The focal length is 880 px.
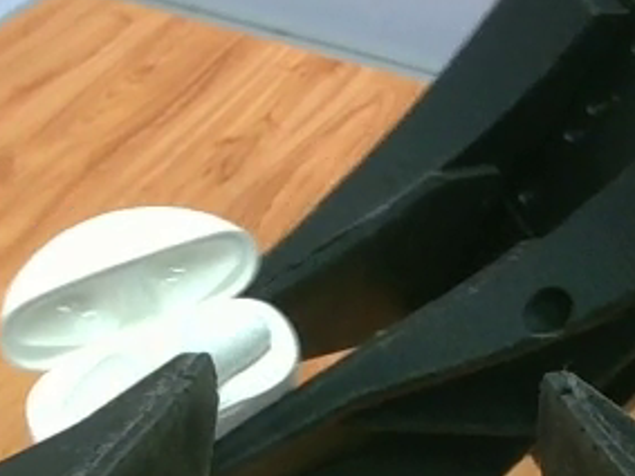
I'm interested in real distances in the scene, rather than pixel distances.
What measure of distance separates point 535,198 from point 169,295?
0.263ft

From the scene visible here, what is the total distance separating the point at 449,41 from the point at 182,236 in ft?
2.197

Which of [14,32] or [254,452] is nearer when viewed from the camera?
[254,452]

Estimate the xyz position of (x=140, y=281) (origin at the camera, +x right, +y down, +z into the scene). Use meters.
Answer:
(-0.030, 0.008, 0.153)

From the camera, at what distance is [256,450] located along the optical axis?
159mm

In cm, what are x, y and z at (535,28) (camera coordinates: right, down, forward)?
(4.1, -3.9, 16.4)

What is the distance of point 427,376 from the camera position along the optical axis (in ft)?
0.512

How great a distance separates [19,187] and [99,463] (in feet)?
1.773

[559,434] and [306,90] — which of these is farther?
[306,90]

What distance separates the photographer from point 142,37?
0.759 m

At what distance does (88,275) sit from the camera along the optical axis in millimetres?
146

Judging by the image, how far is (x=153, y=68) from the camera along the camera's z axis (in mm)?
720

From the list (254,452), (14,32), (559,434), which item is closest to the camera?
(559,434)

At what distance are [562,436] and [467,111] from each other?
0.071 meters

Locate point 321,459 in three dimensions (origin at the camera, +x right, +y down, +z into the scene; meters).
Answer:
(0.001, 0.045, 0.176)

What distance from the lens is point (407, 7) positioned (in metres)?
0.783

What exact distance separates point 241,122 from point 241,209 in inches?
4.03

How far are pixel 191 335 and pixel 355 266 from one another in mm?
40

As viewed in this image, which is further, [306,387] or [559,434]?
[306,387]

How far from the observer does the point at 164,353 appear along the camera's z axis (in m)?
0.155

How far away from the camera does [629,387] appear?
18.3 centimetres

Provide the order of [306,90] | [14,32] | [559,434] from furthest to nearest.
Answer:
[14,32] → [306,90] → [559,434]

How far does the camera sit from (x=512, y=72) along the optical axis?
16.7cm
